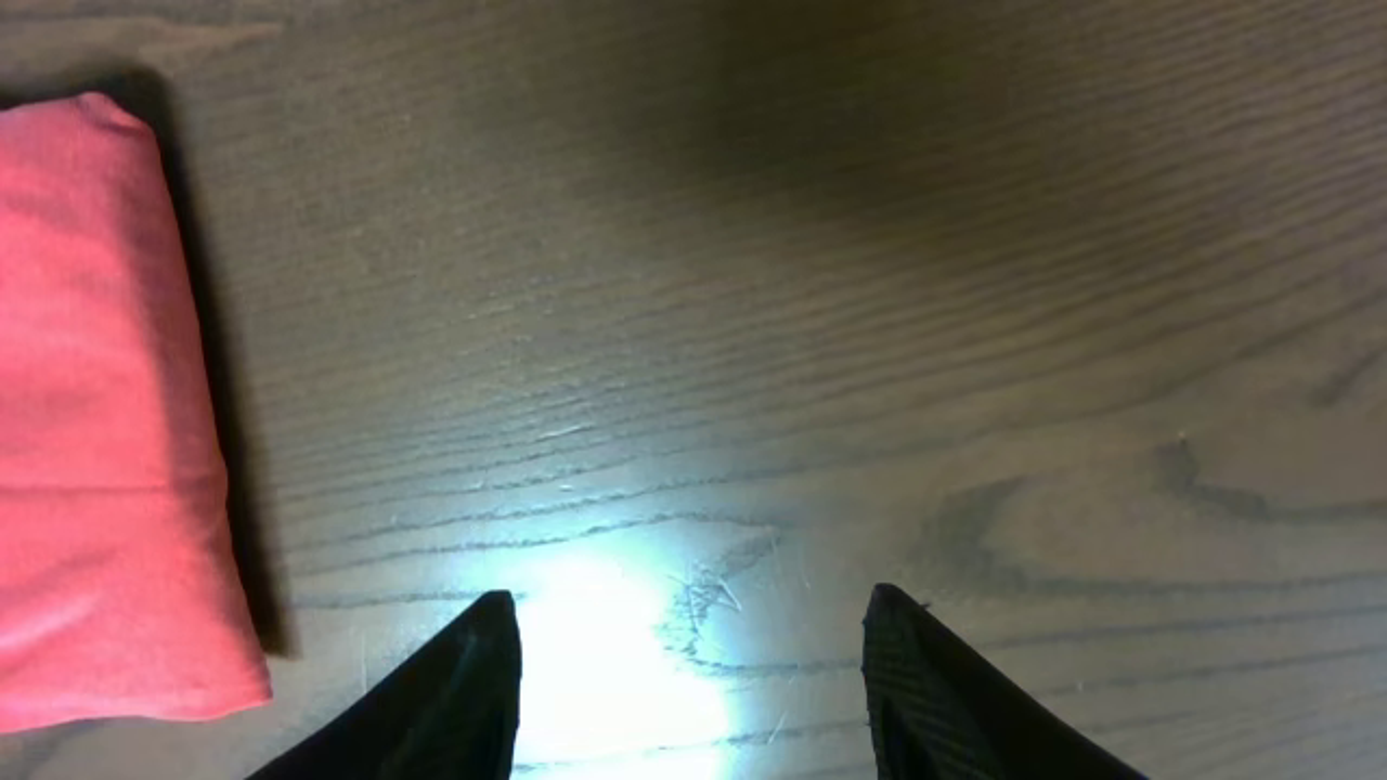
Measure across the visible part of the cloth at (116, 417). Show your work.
Actual span ≈ 17.7 cm
Opposite edges: (96, 93), (135, 714)
Apparent span = √((135 − 96)² + (714 − 93)²) = 622 px
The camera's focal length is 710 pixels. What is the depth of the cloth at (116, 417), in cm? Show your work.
Depth = focal length × actual span / apparent span = 710 × 17.7 / 622 = 20.2 cm
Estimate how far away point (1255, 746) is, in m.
0.238
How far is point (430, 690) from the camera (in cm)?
6.6
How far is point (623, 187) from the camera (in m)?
0.207
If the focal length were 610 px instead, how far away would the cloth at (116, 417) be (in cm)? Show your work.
Depth = focal length × actual span / apparent span = 610 × 17.7 / 622 = 17.4 cm
